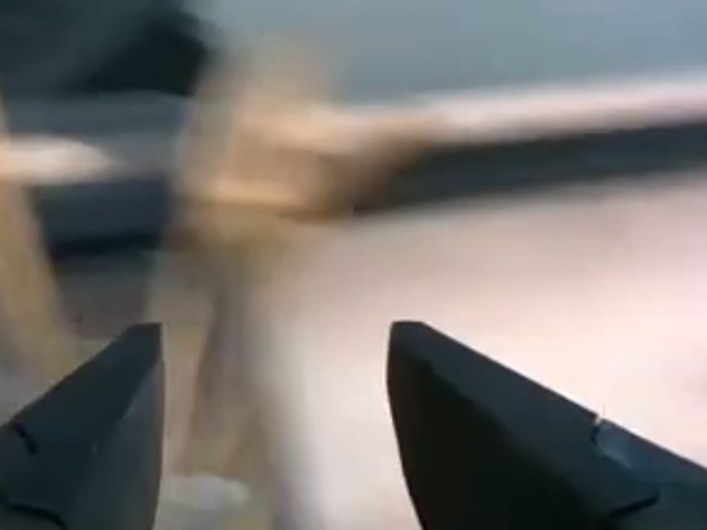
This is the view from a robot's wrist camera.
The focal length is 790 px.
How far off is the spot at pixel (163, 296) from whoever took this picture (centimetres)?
Maybe 24.8 centimetres.

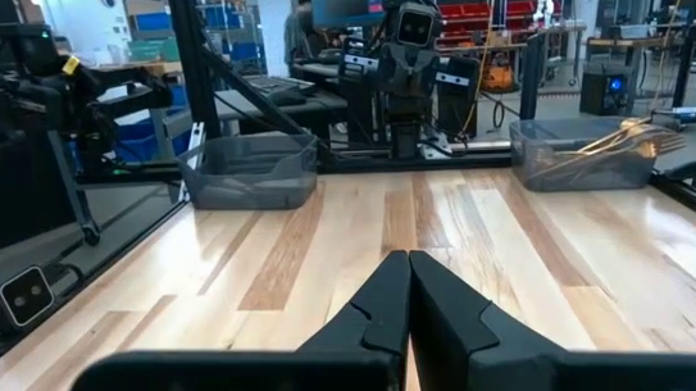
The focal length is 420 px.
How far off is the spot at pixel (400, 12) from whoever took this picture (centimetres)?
Maybe 56.2 centimetres.

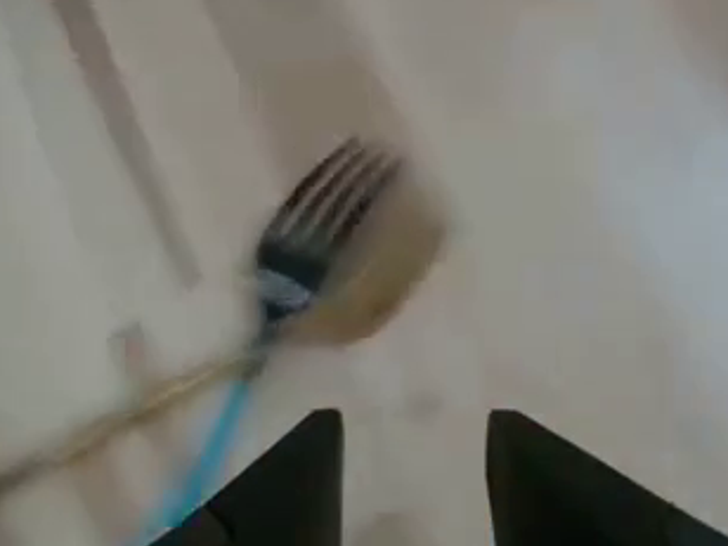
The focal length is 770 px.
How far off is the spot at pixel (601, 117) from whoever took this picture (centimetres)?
Maybe 24.0 centimetres.

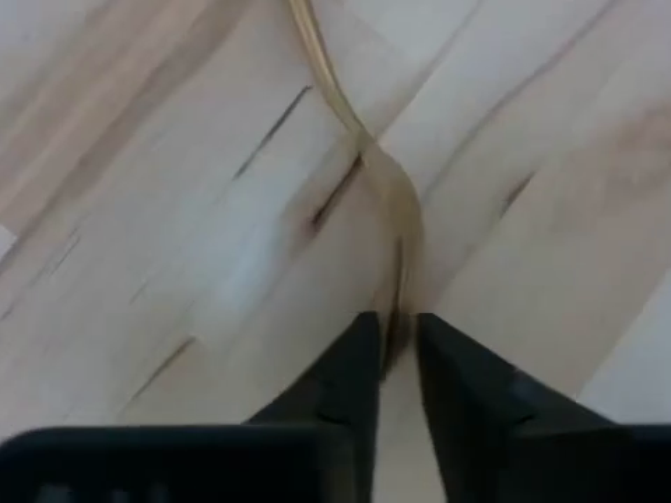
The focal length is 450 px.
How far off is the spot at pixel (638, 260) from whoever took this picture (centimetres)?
Maybe 11.0 centimetres.

